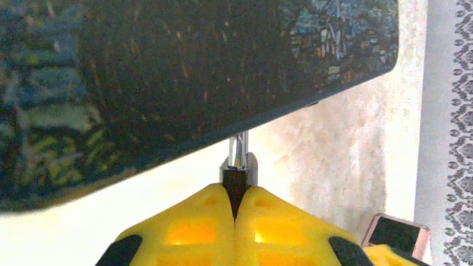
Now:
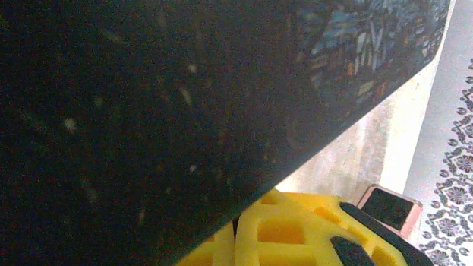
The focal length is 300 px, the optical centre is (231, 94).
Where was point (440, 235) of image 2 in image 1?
[461, 264]
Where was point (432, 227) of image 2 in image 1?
[451, 257]
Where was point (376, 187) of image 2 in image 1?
[381, 216]
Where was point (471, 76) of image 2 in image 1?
[456, 98]
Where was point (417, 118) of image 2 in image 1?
[411, 144]
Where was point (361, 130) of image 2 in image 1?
[355, 157]
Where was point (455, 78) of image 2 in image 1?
[442, 103]
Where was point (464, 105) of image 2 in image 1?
[455, 127]
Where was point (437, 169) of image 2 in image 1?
[443, 194]
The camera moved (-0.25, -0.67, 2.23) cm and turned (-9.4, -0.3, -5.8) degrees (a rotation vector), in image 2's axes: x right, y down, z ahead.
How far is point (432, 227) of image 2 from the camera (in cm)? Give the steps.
In image 1: (451, 257)
Lens distortion: small
Corrected for the turn = (451, 257) rotated by (9.4, 0.3, 5.8) degrees = (423, 218)
Shift in x = 423 - 432 = -9 px, too small to triangulate
Estimated depth ≈ 54.4 cm
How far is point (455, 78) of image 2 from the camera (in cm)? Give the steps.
In image 1: (442, 103)
Lens distortion: small
Corrected for the turn = (442, 103) rotated by (9.4, 0.3, 5.8) degrees = (445, 75)
Shift in x = 445 - 455 = -10 px
Pixels from centre = 445 - 231 = 214 px
Depth = (focal length * move right - pixels from centre * move ahead) / shift = (300 * (-0.25) - 214 * 2.23) / (-10) = (-75 - 477.22) / (-10) = -552.22 / (-10) = 55.2 cm
